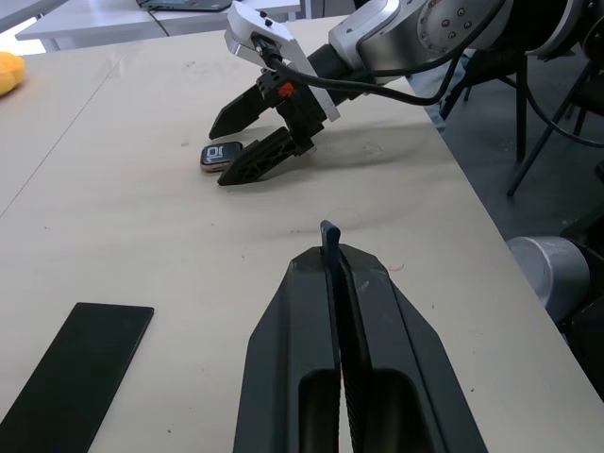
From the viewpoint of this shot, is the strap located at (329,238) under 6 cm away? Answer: No
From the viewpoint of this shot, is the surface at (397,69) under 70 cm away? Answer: Yes
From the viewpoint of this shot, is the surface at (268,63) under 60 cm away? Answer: Yes
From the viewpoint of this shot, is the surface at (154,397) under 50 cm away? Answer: Yes
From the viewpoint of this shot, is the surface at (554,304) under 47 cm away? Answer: Yes
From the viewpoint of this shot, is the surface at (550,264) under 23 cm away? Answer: No
